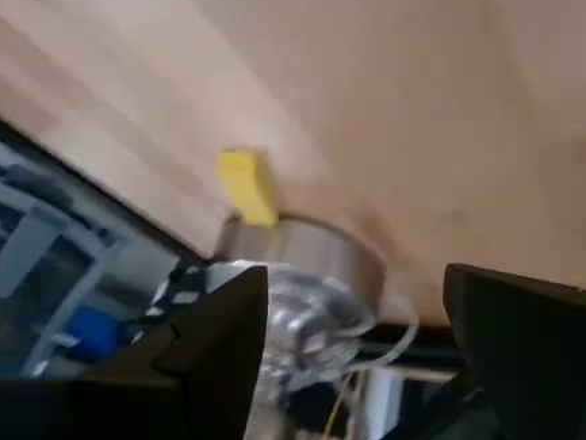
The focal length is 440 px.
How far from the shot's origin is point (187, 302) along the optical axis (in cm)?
58.8

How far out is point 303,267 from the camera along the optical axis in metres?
0.270

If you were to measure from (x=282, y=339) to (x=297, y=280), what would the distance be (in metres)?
0.045

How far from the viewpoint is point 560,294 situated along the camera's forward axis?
71 mm

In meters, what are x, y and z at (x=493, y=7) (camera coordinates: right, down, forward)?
(0.062, -0.066, 0.130)

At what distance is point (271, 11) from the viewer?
156 millimetres

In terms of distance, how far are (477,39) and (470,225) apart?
0.116 metres

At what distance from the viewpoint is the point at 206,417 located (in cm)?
6.8

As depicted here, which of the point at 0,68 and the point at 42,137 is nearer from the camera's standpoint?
the point at 0,68

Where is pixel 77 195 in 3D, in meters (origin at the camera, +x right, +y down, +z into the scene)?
(-0.158, -0.018, 0.333)

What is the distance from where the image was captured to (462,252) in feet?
0.849

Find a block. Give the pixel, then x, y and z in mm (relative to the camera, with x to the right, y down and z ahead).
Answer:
[244,184], at (-26, -19, 241)

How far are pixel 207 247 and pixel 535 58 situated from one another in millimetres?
285

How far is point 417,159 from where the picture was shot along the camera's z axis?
7.87 inches

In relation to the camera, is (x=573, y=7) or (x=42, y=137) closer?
(x=573, y=7)

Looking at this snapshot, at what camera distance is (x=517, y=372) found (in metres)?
0.074

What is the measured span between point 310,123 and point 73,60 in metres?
0.118

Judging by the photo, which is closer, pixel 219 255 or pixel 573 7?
pixel 573 7
